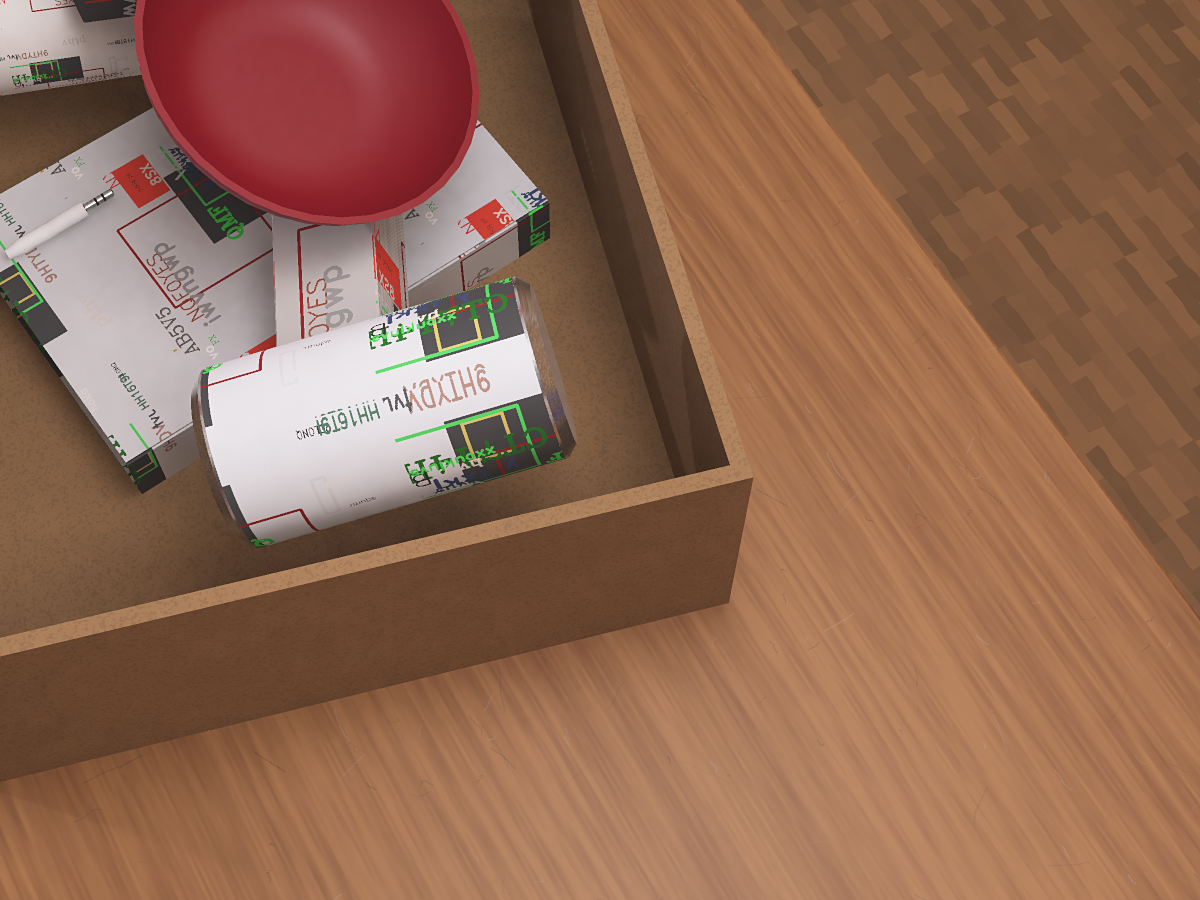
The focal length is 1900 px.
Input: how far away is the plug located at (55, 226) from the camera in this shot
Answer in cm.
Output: 80 cm.
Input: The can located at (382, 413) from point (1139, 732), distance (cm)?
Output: 33 cm.
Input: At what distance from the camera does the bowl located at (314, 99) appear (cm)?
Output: 76 cm.
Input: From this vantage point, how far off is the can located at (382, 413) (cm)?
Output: 64 cm.
